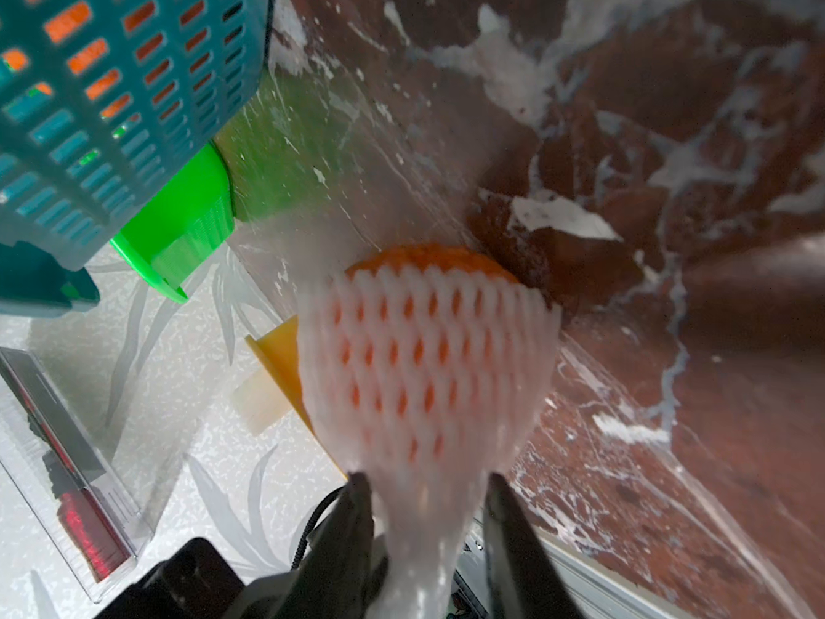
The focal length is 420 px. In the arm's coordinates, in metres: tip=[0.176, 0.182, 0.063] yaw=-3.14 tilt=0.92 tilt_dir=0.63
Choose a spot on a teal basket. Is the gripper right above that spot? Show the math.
Teal basket: pixel (56, 12)
Where the gripper would land: (436, 477)
Offset right in the picture ≈ -0.086 m
Offset up in the picture ≈ 0.071 m
Picture right, in the arm's axes = (cos(yaw), sin(yaw)) = (cos(-3.14), sin(-3.14)) = (-1.000, -0.002)
Picture up, in the arm's axes = (-sin(yaw), cos(yaw)) = (0.002, -1.000)
Move = offset right × picture right + offset up × picture up = -0.086 × (-1.000, -0.002) + 0.071 × (0.002, -1.000) = (0.086, -0.071) m
New position = tip + move = (0.176, 0.182) + (0.086, -0.071) = (0.262, 0.111) m
Distance to move = √(0.086² + (-0.071)²) = 0.112 m
Lined up (within 0.02 m)? 0.112 ≥ 0.02, so no
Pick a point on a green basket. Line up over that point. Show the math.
Green basket: pixel (180, 228)
Where the gripper would land: (436, 477)
Offset right in the picture ≈ -0.271 m
Offset up in the picture ≈ -0.150 m (measured in the arm's xy plane; from this camera angle, the point appears above the landing spot)
Picture right, in the arm's axes = (cos(yaw), sin(yaw)) = (cos(-3.14), sin(-3.14)) = (-1.000, -0.002)
Picture up, in the arm's axes = (-sin(yaw), cos(yaw)) = (0.002, -1.000)
Move = offset right × picture right + offset up × picture up = -0.271 × (-1.000, -0.002) + (-0.150) × (0.002, -1.000) = (0.271, 0.151) m
New position = tip + move = (0.176, 0.182) + (0.271, 0.151) = (0.447, 0.333) m
Distance to move = √(0.271² + 0.151²) = 0.310 m
Lined up before the move (within 0.02 m)? 0.310 ≥ 0.02, so no
